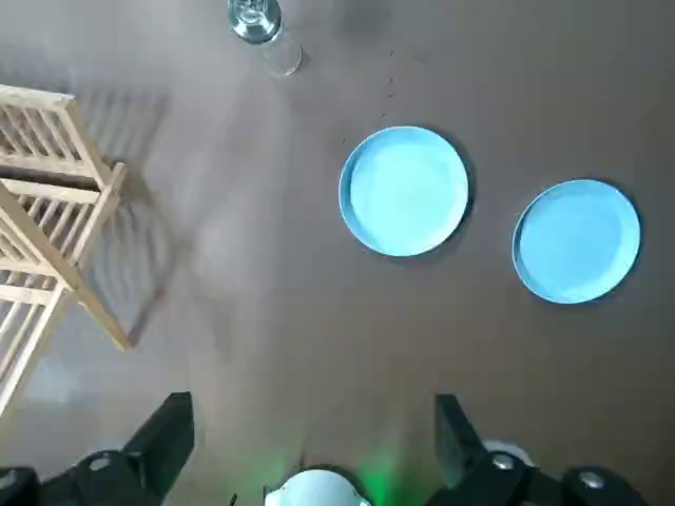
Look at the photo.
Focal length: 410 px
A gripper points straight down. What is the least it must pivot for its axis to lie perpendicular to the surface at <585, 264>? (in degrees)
1
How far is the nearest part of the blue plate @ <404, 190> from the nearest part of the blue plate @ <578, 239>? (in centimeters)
8.3
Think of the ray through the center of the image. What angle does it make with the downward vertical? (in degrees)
12
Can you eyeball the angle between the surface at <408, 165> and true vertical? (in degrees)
89
